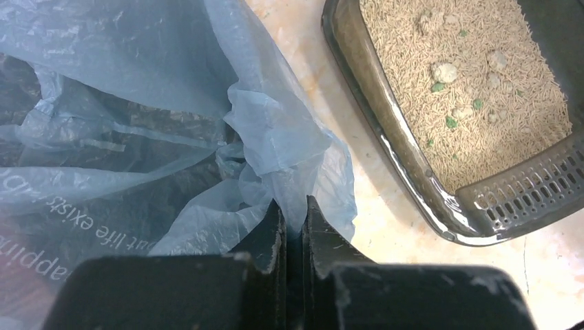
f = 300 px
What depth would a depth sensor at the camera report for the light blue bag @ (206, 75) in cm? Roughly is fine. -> About 23 centimetres
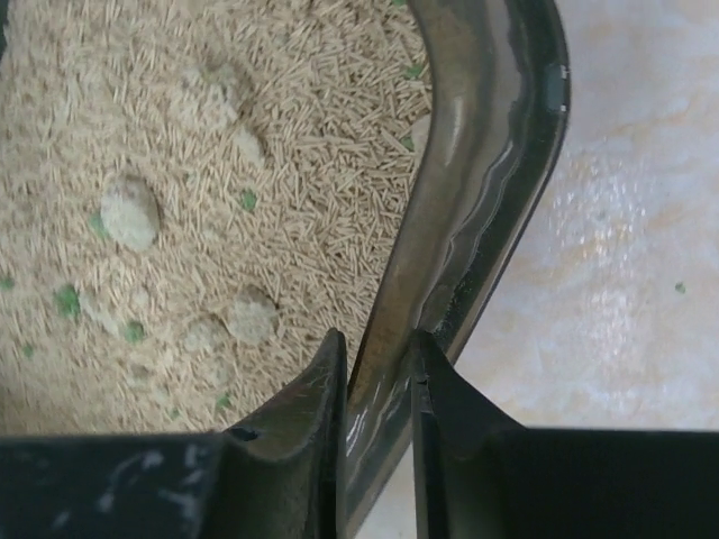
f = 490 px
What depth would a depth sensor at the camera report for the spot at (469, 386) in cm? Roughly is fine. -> About 10 centimetres
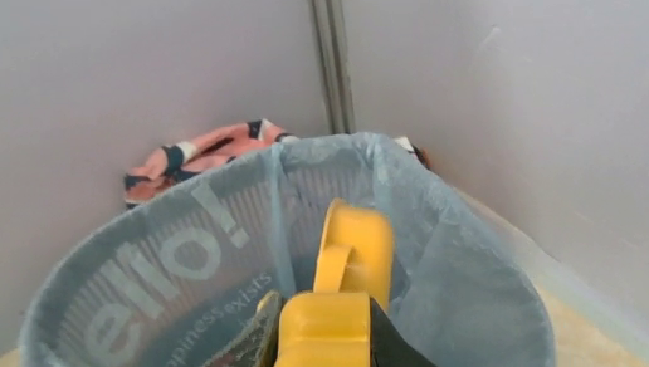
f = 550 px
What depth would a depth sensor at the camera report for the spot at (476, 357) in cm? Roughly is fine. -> About 27 centimetres
